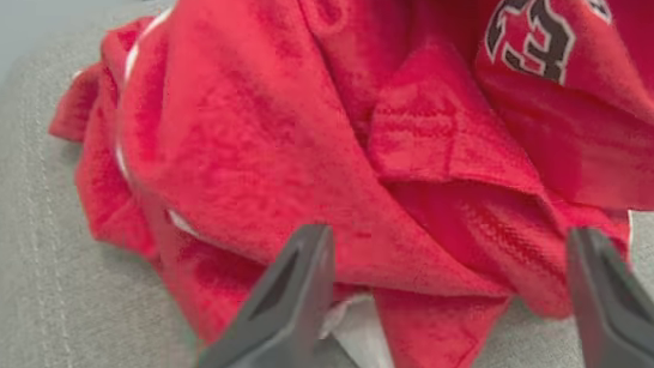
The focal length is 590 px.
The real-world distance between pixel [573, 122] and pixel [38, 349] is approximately 193 millimetres.
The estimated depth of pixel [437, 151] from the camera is 140 millimetres.
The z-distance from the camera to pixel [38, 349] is 219 millimetres.
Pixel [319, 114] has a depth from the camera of 144 millimetres.
